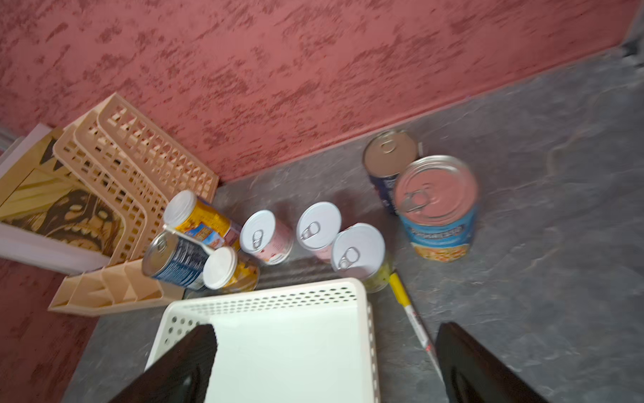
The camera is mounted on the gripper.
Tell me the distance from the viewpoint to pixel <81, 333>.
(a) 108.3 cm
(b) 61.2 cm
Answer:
(b)
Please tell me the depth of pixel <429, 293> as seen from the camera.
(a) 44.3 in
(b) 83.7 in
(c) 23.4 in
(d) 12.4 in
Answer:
(d)
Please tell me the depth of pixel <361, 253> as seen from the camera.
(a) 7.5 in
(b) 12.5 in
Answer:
(b)
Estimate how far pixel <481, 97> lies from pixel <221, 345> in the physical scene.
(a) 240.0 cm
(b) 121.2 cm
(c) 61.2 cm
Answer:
(c)
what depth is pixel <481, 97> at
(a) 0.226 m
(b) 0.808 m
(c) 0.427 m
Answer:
(c)
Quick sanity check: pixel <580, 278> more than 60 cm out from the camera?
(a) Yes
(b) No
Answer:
(b)
